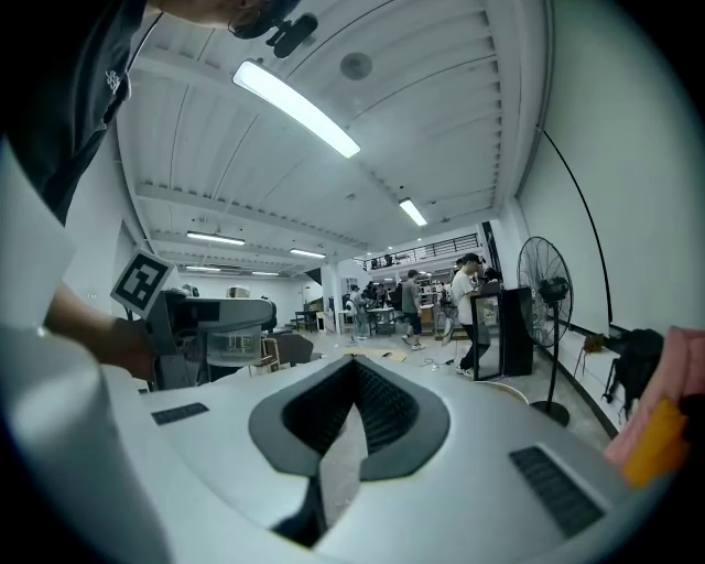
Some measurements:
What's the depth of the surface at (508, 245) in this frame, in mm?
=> 2933
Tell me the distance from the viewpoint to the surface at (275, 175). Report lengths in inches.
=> 77.3
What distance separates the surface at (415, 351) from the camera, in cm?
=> 302.3
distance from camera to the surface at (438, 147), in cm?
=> 167.2
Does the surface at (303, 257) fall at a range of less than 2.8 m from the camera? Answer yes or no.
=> no
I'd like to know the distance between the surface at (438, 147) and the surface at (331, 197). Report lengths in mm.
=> 1828
